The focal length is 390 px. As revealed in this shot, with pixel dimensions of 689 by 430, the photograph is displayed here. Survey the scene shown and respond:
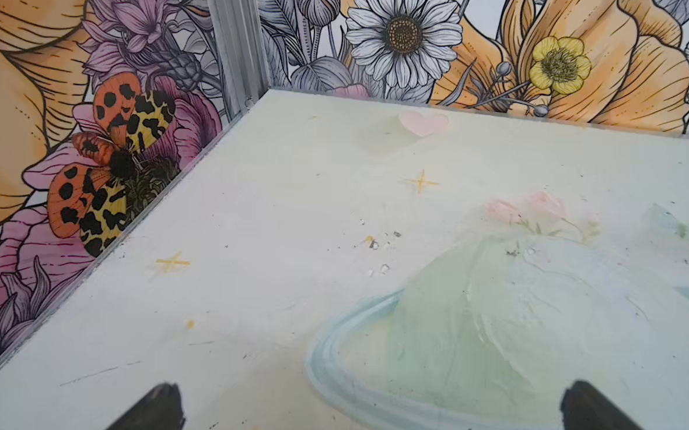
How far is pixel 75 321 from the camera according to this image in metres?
0.256

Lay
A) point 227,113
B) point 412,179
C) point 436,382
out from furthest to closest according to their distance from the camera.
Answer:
point 227,113
point 412,179
point 436,382

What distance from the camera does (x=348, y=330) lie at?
0.239 metres

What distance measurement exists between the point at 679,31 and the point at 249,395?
45.3 centimetres

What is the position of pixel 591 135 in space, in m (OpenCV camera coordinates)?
(0.241, -0.073, 0.362)

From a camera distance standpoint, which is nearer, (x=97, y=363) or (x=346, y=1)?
(x=97, y=363)

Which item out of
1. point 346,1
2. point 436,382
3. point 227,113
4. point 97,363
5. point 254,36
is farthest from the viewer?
point 227,113

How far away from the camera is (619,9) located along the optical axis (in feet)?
1.111

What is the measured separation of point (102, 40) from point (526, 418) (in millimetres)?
382

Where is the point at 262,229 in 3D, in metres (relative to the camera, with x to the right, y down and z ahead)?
(-0.060, 0.009, 0.303)

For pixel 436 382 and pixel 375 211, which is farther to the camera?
pixel 375 211

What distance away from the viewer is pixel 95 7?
0.310 m

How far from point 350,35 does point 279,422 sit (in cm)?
37.5

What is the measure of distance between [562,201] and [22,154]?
39.5cm

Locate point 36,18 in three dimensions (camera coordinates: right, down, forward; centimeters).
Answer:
(-20.6, -12.4, 27.2)

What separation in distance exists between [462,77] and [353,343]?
12.55 inches

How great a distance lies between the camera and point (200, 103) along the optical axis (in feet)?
1.470

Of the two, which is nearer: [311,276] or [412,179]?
[311,276]

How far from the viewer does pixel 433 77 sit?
44.1 cm

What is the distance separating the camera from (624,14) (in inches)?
13.39

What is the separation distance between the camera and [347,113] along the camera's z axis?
41.9cm

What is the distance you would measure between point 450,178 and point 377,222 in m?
0.081

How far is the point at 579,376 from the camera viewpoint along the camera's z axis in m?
0.208
